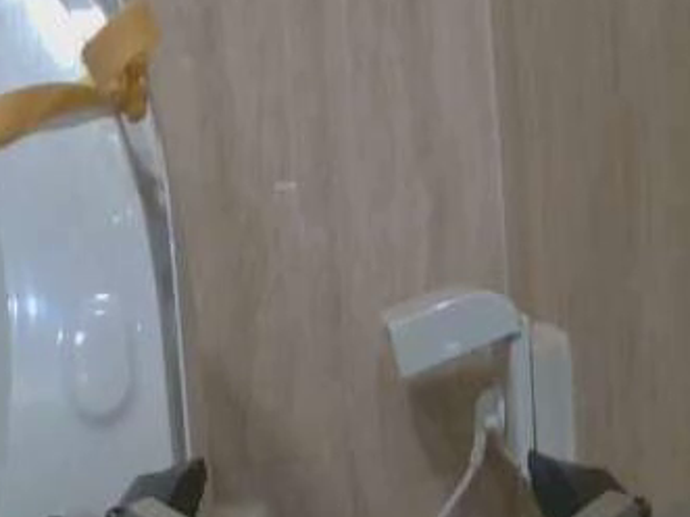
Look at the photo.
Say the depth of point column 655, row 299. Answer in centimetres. About 45 cm
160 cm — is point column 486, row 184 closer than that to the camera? Yes
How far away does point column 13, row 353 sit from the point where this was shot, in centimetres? About 33 cm
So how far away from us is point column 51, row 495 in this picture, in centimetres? About 32 cm
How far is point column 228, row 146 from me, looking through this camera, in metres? About 0.68 m
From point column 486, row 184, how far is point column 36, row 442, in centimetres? About 48 cm
